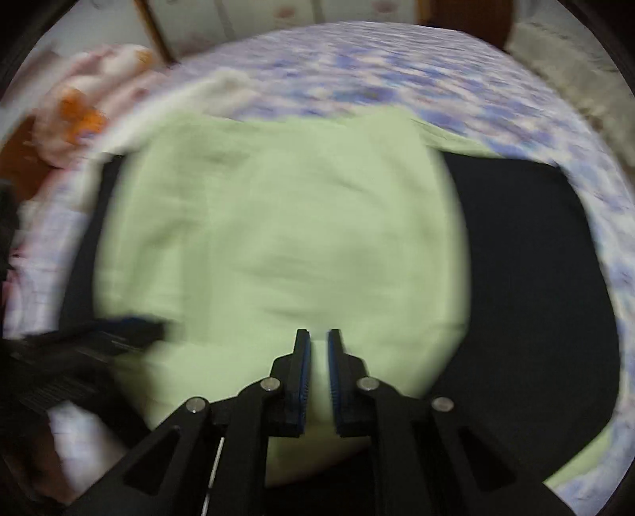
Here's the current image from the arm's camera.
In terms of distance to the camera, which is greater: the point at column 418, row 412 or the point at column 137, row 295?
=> the point at column 137, row 295
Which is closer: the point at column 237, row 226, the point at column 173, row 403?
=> the point at column 173, row 403
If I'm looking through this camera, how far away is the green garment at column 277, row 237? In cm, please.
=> approximately 15.1 cm
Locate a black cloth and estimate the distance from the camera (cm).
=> column 528, row 278, 11.0 cm
